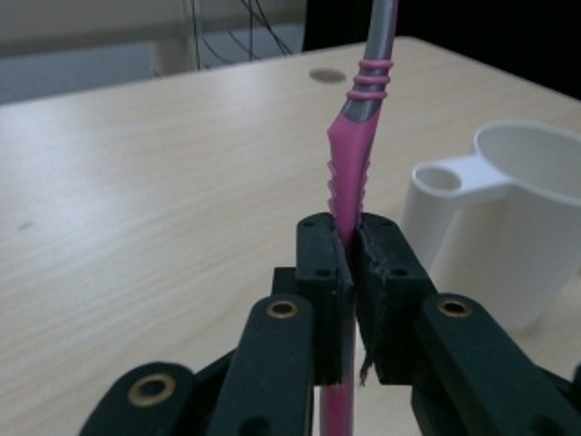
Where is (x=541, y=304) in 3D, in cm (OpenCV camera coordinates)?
(13.7, 4.7, 20.5)

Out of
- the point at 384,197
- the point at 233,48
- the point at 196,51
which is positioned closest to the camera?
the point at 384,197

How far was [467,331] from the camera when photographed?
6.1 centimetres

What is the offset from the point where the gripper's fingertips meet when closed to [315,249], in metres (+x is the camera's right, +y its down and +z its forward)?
(-0.010, 0.000, -0.025)

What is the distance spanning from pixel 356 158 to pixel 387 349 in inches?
1.69

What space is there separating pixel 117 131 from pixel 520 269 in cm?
34.6

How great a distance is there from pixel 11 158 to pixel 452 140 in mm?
400

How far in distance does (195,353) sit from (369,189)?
0.189 meters

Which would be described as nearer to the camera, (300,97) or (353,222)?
(353,222)

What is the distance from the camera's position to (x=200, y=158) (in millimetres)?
345

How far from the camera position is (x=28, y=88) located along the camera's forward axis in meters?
2.003

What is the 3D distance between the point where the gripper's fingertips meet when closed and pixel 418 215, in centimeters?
6.4

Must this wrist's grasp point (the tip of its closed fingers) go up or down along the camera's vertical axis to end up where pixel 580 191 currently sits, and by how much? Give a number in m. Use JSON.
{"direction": "up", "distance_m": 0.022}

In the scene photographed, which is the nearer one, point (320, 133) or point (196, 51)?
point (320, 133)

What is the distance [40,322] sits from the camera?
21.5 cm

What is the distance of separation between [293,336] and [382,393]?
154 mm

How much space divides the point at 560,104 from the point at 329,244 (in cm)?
55.4

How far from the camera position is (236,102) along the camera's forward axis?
432 mm

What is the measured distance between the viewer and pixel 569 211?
157 millimetres

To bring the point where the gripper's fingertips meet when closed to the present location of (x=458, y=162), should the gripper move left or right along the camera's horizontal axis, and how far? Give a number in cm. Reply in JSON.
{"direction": "right", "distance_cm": 6.0}

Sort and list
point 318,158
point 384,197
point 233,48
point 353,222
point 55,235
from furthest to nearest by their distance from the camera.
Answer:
point 233,48, point 318,158, point 384,197, point 55,235, point 353,222

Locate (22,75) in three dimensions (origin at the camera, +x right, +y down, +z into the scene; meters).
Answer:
(-1.374, -0.733, 2.092)

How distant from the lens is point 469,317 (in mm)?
65

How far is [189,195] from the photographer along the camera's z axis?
0.305 meters

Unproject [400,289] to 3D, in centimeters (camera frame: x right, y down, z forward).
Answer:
(2.1, 1.4, 7.4)

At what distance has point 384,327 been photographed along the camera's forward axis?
0.248ft

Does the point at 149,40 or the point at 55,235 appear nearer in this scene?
the point at 55,235
